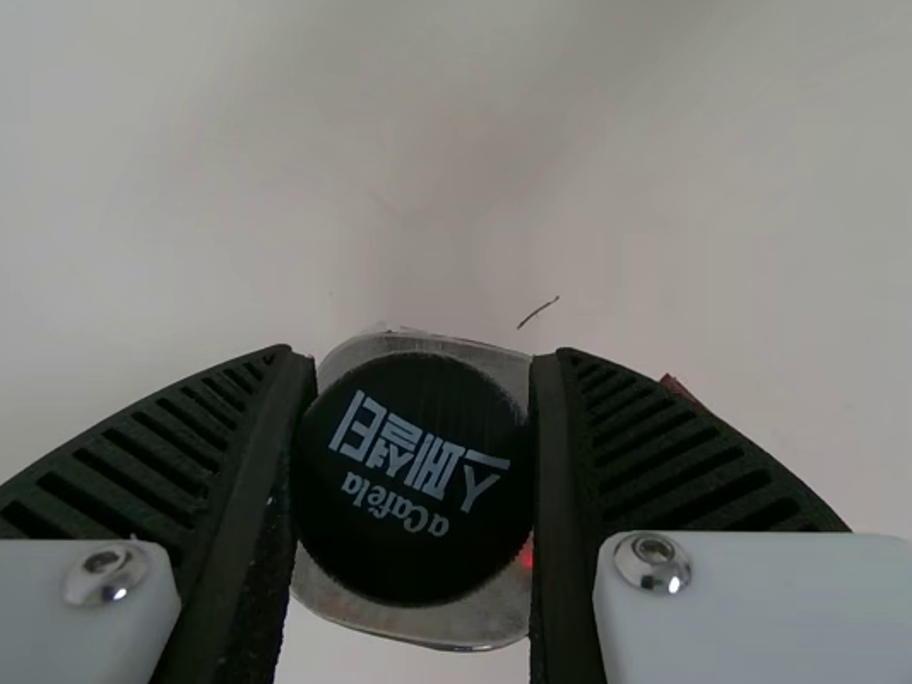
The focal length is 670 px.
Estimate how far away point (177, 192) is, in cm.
28.4
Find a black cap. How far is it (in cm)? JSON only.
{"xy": [413, 460], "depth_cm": 10.2}
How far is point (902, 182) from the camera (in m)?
0.305
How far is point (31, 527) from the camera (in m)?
0.079
